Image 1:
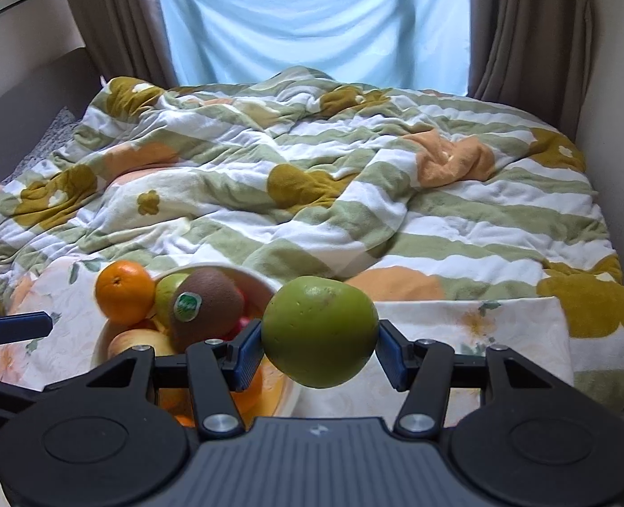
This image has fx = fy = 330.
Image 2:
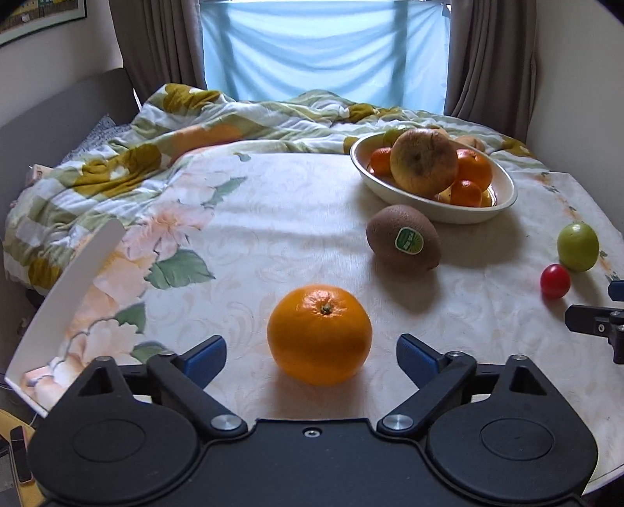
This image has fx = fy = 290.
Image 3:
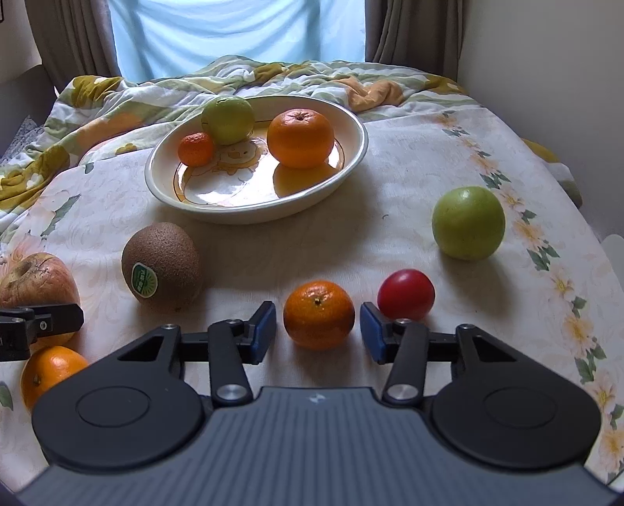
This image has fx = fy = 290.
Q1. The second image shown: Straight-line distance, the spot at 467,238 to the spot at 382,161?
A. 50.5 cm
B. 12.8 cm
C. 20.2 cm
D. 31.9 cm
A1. B

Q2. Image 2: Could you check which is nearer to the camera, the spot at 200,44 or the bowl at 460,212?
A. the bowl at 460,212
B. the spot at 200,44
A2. A

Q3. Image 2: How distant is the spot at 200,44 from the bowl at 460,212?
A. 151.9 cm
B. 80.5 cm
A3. A

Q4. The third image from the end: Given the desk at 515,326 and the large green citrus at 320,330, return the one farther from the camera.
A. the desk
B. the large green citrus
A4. A

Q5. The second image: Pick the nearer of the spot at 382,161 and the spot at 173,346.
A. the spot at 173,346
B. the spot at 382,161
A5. A

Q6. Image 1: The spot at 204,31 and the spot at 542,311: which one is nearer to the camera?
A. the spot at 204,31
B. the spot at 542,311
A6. B

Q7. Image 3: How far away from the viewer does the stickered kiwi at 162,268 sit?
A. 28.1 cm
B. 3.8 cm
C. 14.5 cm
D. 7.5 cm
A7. C

